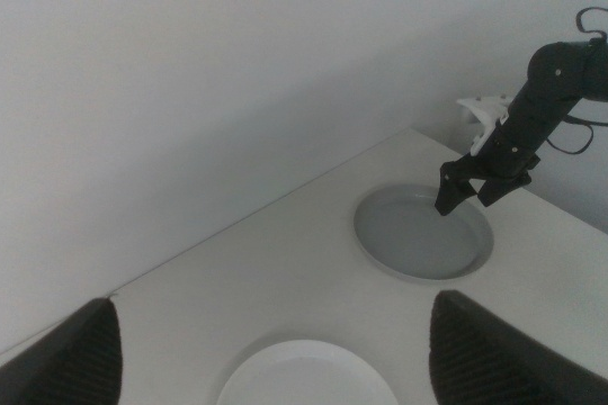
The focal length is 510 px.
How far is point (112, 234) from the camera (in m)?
0.623
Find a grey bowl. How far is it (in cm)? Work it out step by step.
Location: (422, 230)
Endpoints: (360, 203), (483, 261)
Size in the image = √((483 - 360)² + (261 - 203)²) = 136 px
Physical size ≈ 18.5 cm
Distance = focal length × physical size / size in the image = 510 × 18.5 / 136 = 69.4 cm
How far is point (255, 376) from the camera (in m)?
0.603
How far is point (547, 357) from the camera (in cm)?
8.6
